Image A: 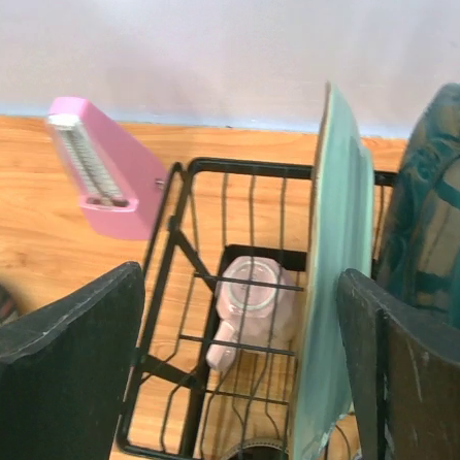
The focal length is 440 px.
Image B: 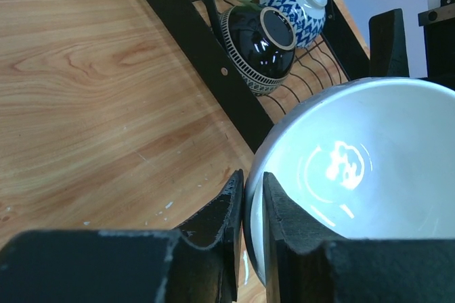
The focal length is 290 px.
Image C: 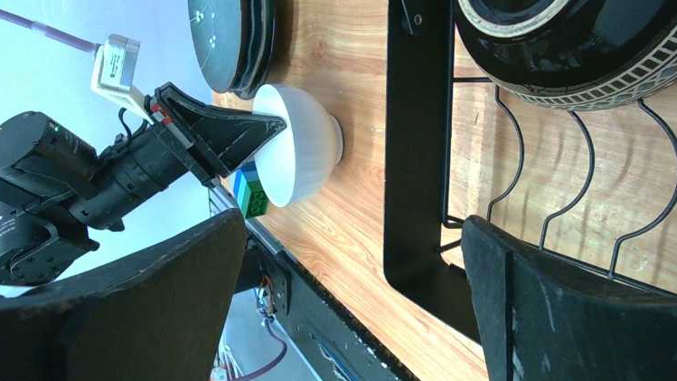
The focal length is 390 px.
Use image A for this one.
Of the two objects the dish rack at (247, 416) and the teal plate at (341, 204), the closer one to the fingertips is the teal plate.
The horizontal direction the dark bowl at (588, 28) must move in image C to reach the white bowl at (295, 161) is left.
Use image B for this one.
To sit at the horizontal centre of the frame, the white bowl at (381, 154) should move left.
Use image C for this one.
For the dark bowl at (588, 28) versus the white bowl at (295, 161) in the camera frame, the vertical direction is up.
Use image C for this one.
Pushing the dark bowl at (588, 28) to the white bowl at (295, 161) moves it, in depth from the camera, farther
